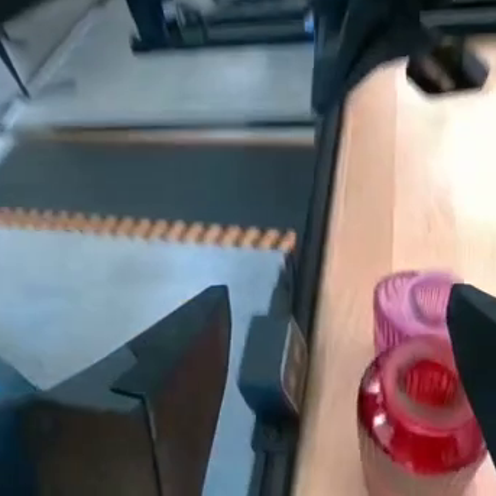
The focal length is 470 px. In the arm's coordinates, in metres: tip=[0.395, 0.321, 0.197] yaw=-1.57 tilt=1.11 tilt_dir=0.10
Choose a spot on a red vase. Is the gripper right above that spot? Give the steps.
Red vase: pixel (421, 408)
Spot straight below the gripper: (359, 433)
Gap right in the image ~ 0.021 m
Gap up in the image ~ 0.002 m
Image right, in the arm's axes = (cos(yaw), sin(yaw)) = (cos(-1.57), sin(-1.57)) = (0.001, -1.000)
Image up, in the arm's axes = (-sin(yaw), cos(yaw)) = (1.000, 0.001)
Move = gap right * image right + gap up * image up = 0.021 * (0.001, -1.000) + 0.002 * (1.000, 0.001) = (0.002, -0.021) m
Goal = tip + move = (0.395, 0.321) + (0.002, -0.021) = (0.397, 0.300) m
Distance to move = sqrt(0.002**2 + (-0.021)**2) = 0.021 m
Lined up (within 0.02 m)? 0.021 >= 0.02, so no
